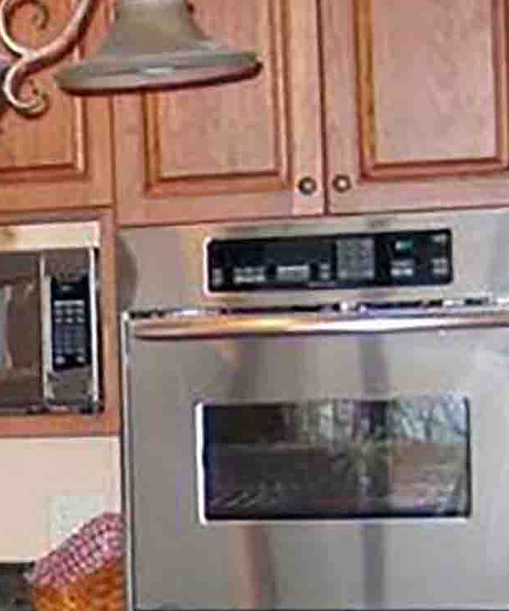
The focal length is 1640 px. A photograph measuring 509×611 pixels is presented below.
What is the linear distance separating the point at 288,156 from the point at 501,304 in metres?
0.49

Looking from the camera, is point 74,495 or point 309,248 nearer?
point 309,248

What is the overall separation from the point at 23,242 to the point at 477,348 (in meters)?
0.91

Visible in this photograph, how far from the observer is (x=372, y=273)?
2.93 meters

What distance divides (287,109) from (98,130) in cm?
38

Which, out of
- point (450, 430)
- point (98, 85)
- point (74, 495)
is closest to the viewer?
point (98, 85)

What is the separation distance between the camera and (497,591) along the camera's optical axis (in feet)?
9.40

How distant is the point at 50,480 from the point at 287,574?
81 centimetres

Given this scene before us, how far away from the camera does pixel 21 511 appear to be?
3.58 metres

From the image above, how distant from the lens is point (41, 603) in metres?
3.30

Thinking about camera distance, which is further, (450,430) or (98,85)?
(450,430)

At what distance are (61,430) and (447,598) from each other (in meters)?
0.81

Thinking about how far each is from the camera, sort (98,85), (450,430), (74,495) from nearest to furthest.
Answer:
(98,85), (450,430), (74,495)

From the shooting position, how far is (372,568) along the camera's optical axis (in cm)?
291

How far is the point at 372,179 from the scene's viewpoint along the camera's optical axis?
2.98 metres

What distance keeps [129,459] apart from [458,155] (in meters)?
0.82

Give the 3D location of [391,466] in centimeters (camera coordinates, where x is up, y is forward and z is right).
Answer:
(-29, 292, 25)

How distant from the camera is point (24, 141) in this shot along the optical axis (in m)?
3.17

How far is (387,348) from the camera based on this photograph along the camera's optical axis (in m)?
2.91

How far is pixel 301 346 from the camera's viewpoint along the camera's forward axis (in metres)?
2.94

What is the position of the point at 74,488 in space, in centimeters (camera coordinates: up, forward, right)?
(-39, 355, -39)

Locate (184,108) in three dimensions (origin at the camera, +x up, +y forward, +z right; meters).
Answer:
(0.37, 3.06, -0.13)

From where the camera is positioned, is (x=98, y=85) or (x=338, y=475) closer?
(x=98, y=85)
